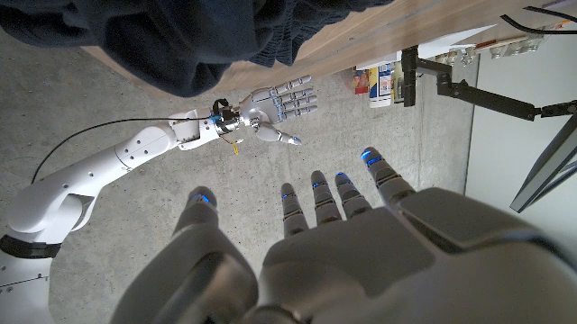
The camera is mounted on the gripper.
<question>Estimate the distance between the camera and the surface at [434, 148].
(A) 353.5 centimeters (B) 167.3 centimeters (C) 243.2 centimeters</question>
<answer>B</answer>
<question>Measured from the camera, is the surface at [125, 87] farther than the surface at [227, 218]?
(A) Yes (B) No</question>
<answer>B</answer>
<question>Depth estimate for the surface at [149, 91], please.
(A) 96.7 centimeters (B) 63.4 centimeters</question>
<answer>B</answer>
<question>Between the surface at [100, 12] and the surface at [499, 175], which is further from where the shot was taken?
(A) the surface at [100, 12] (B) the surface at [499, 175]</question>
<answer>B</answer>
